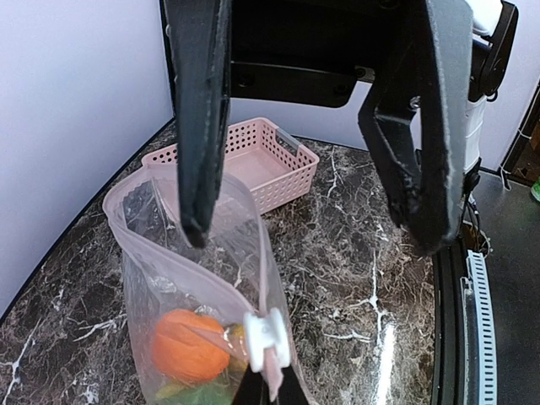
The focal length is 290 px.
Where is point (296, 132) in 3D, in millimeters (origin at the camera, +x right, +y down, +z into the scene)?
(95, -199, 792)

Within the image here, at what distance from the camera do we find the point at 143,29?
1.995 ft

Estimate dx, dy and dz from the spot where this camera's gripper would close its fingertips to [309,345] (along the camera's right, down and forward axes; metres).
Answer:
(0.063, 0.145, 0.279)

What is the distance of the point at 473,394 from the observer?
0.285 meters

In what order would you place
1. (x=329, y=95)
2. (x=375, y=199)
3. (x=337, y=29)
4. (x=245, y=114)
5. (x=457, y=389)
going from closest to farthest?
(x=337, y=29) → (x=329, y=95) → (x=457, y=389) → (x=375, y=199) → (x=245, y=114)

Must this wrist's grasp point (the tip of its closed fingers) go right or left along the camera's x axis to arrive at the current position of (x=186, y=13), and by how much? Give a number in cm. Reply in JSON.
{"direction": "left", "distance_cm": 1.9}

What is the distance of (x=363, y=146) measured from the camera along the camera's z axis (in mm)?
751

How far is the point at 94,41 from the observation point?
0.476 meters

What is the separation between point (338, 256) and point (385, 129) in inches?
16.13

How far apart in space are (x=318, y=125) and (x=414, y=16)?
719 mm

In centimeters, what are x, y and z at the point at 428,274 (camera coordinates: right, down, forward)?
(29.4, 12.5, 44.7)

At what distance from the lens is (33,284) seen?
0.411 m

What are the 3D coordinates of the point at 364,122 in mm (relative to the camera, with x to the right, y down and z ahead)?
(41, -32, 108)

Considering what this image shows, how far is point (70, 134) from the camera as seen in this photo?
0.497 metres

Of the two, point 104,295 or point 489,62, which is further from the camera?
point 104,295

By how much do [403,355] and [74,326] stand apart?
509 mm

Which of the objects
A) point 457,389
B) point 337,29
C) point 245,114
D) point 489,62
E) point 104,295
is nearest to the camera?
point 337,29

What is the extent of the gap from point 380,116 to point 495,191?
2.515ft

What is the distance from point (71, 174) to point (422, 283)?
2.356ft

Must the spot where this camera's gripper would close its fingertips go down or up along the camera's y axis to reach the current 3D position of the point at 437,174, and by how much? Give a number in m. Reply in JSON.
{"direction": "up", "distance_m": 0.061}

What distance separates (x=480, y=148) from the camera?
64.9cm

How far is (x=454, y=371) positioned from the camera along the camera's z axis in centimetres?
31.8

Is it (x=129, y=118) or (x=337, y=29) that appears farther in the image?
(x=129, y=118)

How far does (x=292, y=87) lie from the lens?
0.111 metres

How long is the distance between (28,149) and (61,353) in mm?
360

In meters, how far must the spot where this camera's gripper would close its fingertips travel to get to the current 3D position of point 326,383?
0.313

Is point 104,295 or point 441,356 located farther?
point 104,295
